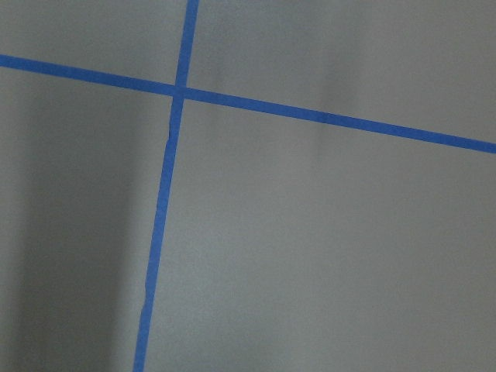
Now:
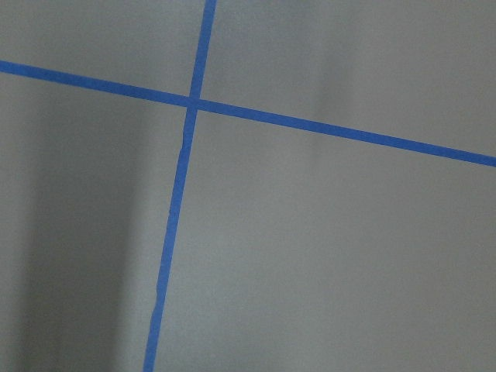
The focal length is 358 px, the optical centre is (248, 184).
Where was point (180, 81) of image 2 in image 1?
[164, 69]
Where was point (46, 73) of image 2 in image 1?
[24, 62]
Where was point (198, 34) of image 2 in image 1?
[183, 18]
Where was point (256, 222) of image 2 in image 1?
[247, 215]
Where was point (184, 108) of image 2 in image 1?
[170, 97]
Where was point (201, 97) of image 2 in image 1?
[187, 85]
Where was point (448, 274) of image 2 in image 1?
[450, 268]
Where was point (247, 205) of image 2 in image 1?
[238, 199]
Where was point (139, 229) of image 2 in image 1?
[125, 224]
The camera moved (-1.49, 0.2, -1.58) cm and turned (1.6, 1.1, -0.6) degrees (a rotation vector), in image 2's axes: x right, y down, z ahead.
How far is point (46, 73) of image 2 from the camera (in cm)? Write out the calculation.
In image 1: (24, 62)
Lens distortion: small
Without the rotation = (24, 62) rotated by (-1.6, -1.1, 0.6) degrees = (18, 69)
Disparity in x = 18 - 46 = -28 px
Pixels from centre = 18 - 248 = -230 px
Depth = (focal length * move right - pixels from centre * move ahead) / disparity = (358 * (-1.49) - (-230) * (-1.58)) / (-28) = (-533.42 - 363.4) / (-28) = -896.82 / (-28) = 32.0 cm
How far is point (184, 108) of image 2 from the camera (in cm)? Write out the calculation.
In image 1: (170, 97)
Lens distortion: small
Without the rotation = (170, 97) rotated by (-1.6, -1.1, 0.6) degrees = (164, 106)
Disparity in x = 164 - 184 = -20 px
Pixels from centre = 164 - 248 = -84 px
Depth = (focal length * move right - pixels from centre * move ahead) / disparity = (358 * (-1.49) - (-84) * (-1.58)) / (-20) = (-533.42 - 132.72) / (-20) = -666.14 / (-20) = 33.3 cm
